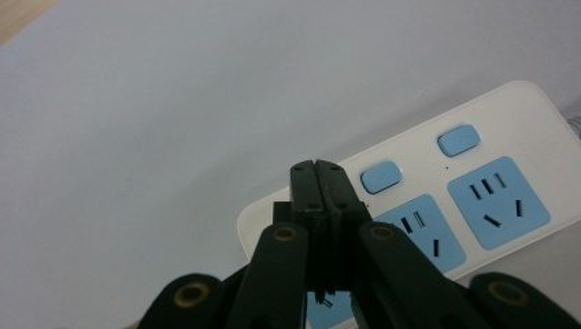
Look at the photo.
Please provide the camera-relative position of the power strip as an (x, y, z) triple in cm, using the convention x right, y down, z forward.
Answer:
[8.2, 0.8, 14.0]
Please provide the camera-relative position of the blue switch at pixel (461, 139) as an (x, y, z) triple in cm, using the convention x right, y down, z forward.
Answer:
[8.2, -1.2, 14.3]
